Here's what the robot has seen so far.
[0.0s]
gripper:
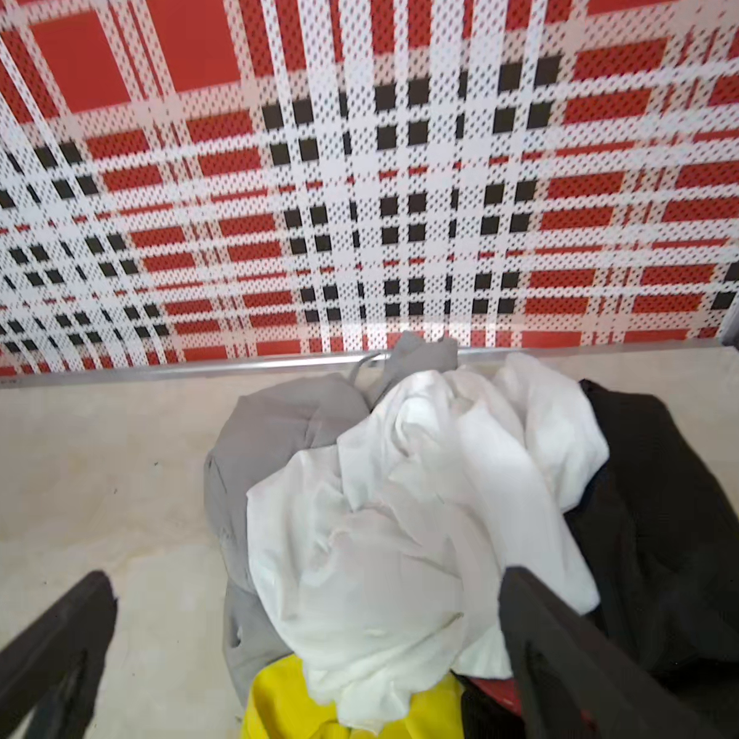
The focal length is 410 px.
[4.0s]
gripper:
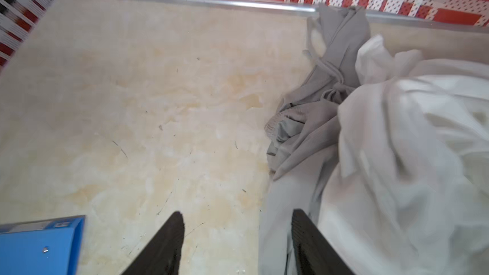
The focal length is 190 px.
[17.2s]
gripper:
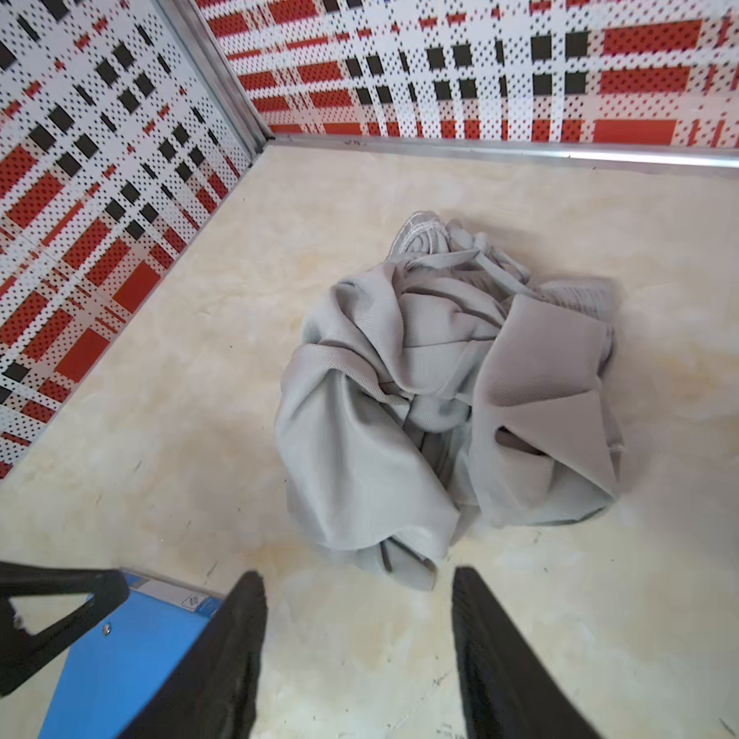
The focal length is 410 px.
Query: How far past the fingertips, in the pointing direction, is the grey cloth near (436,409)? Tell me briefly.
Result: The grey cloth near (436,409): 6.0 inches.
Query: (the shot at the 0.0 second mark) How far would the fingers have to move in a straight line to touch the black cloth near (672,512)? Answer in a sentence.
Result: Distance is 8.1 inches.
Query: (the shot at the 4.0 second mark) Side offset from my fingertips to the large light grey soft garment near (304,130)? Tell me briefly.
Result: About 3.4 inches right.
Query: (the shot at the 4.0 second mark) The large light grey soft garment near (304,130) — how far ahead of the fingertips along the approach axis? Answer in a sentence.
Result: That'd be 6.0 inches.
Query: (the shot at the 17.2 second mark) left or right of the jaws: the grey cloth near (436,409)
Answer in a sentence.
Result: I'd say right.
